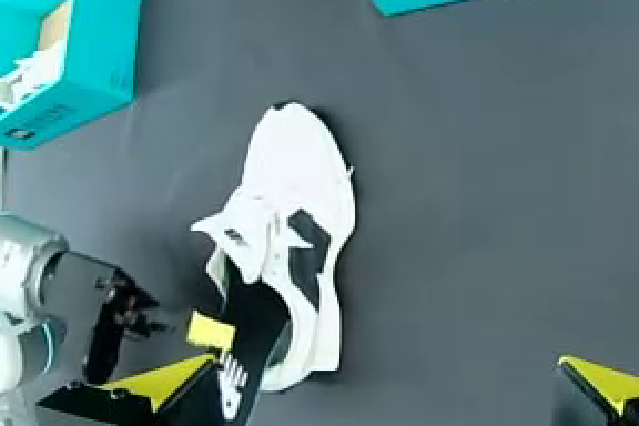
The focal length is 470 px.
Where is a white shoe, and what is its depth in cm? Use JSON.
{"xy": [282, 227], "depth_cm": 41.8}
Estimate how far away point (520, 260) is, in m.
0.427
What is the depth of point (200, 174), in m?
0.553
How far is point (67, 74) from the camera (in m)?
0.490
